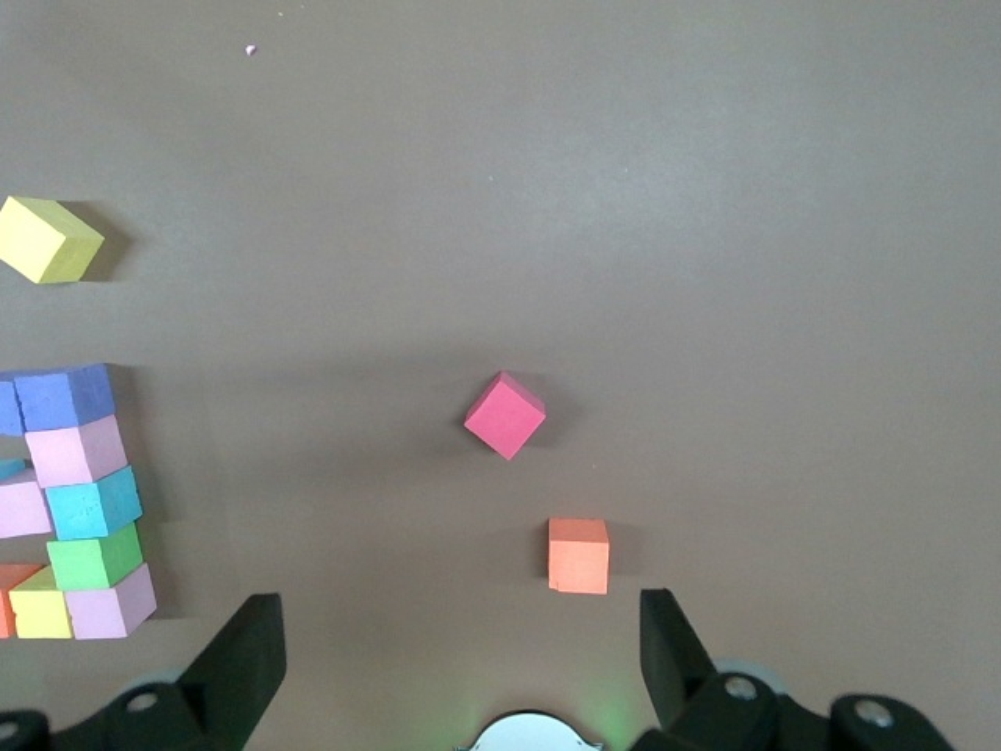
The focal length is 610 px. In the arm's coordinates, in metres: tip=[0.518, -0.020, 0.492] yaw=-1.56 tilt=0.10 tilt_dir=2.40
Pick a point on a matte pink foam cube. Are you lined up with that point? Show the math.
Matte pink foam cube: pixel (505, 415)
Where the gripper would land: (521, 345)
Gap right in the image ≈ -0.015 m
Gap up in the image ≈ -0.062 m
Image right, in the arm's axes = (cos(yaw), sin(yaw)) = (cos(-1.56), sin(-1.56)) = (0.011, -1.000)
Image up, in the arm's axes = (-sin(yaw), cos(yaw)) = (1.000, 0.011)
Move = gap right * image right + gap up * image up = -0.015 * (0.011, -1.000) + (-0.062) * (1.000, 0.011) = (-0.062, 0.014) m
New position = tip + move = (0.518, -0.020) + (-0.062, 0.014) = (0.456, -0.006) m
Distance to move = sqrt((-0.062)^2 + 0.014^2) = 0.064 m
Lined up (within 0.02 m)? 0.064 >= 0.02, so no
